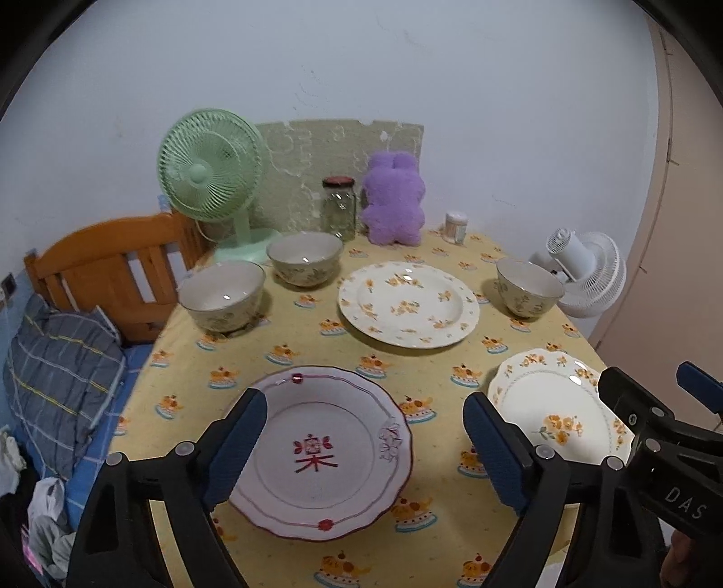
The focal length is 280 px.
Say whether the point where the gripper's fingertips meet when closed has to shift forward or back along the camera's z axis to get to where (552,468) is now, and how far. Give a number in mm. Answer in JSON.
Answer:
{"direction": "back", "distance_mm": 72}

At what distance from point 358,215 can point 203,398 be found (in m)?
0.54

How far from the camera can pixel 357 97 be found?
0.49 m

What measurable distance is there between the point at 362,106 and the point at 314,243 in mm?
361

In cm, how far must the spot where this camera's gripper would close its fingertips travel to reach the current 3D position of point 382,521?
15.5

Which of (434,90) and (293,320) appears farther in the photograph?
(434,90)

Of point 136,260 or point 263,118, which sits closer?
point 263,118

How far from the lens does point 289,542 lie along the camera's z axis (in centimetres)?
17.0

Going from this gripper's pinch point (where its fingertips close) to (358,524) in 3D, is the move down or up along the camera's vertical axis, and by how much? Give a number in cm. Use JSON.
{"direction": "down", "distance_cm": 12.1}

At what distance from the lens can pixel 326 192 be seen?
1.828 ft

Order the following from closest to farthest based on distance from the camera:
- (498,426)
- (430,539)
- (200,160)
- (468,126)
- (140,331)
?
(498,426) → (430,539) → (200,160) → (468,126) → (140,331)

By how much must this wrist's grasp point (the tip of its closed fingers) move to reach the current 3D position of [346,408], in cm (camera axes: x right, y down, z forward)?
(-1.9, 6.1, 14.5)

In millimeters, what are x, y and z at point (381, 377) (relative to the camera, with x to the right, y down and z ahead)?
(19, 73, 322)

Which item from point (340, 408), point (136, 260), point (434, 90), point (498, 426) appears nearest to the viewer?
point (498, 426)

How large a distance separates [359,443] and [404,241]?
0.47 meters

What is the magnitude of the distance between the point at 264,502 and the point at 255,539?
42 millimetres

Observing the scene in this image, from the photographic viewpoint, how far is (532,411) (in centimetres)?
27.1

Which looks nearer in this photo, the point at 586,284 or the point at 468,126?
the point at 468,126

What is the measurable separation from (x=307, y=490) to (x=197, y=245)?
25.83 inches

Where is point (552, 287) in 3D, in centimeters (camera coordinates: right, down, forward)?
(32.8, -4.9, 40.4)

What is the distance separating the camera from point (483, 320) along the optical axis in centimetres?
41.4

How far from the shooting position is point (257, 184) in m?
0.41

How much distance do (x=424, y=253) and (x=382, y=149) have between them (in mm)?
275

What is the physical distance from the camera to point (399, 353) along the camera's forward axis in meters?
0.36

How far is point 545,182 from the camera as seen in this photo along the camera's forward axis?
0.65 metres

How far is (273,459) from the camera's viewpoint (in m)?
0.23

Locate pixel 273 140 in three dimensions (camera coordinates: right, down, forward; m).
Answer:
(-0.213, -0.406, 0.527)
